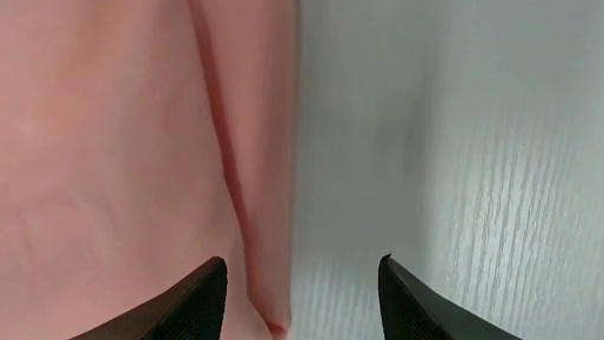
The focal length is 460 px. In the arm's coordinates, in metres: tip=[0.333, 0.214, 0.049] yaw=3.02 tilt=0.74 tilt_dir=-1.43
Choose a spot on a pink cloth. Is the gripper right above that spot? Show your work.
Pink cloth: pixel (109, 62)
Going straight down, the gripper lands at: (323, 241)
Error right in the picture ≈ -0.075 m
Error up in the picture ≈ 0.066 m
Picture right, in the arm's axes = (cos(yaw), sin(yaw)) = (cos(3.02), sin(3.02)) = (-0.993, 0.121)
Picture up, in the arm's axes = (-sin(yaw), cos(yaw)) = (-0.121, -0.993)
Move = error right × picture right + error up × picture up = -0.075 × (-0.993, 0.121) + 0.066 × (-0.121, -0.993) = (0.066, -0.075) m
Goal = tip + move = (0.333, 0.214) + (0.066, -0.075) = (0.399, 0.139) m
Distance to move = √(0.066² + (-0.075)²) = 0.100 m
Lined up (within 0.02 m)? 0.100 ≥ 0.02, so no
